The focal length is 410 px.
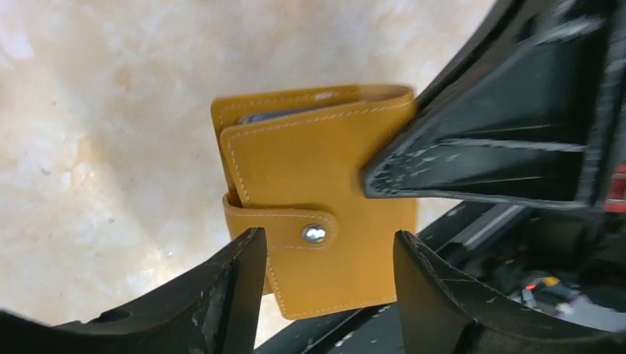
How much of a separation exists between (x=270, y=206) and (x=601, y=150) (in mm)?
124

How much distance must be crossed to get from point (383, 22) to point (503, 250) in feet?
0.796

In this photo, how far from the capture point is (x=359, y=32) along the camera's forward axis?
1.067 feet

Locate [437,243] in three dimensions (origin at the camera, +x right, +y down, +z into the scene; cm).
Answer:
(11.6, 6.1, 37.5)

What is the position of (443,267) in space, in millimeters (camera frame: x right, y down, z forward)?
(34, 24, 106)

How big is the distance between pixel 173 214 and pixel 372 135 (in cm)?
17.1

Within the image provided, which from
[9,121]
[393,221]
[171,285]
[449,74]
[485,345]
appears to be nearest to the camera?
[485,345]

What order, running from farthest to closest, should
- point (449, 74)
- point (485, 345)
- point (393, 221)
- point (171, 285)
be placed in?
point (393, 221)
point (449, 74)
point (171, 285)
point (485, 345)

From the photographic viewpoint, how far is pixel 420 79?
1.154ft

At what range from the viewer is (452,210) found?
1.239ft

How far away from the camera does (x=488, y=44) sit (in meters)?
0.147

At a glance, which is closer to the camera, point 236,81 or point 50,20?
point 50,20

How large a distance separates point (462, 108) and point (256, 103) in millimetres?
77

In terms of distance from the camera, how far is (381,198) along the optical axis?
0.168 metres

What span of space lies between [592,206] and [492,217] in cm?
26.9

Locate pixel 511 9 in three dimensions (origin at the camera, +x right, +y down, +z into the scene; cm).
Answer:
(6.9, -5.8, 14.1)

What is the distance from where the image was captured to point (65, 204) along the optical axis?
251 mm

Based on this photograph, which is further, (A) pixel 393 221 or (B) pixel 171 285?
(A) pixel 393 221

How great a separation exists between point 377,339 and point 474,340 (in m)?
0.307

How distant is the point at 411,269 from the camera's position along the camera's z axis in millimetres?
116

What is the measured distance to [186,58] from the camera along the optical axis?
0.275 meters

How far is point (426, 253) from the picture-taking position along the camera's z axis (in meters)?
0.118

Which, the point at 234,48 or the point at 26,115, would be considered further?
the point at 234,48
